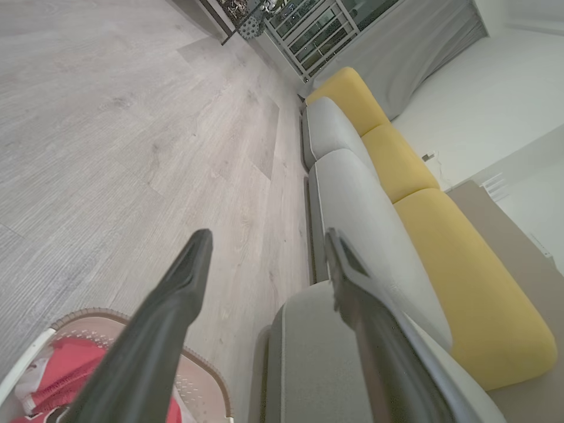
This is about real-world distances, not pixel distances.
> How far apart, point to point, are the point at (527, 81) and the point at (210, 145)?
8.9 feet.
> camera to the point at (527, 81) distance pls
7.5 feet.
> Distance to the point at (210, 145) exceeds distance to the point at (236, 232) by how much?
0.5 feet.
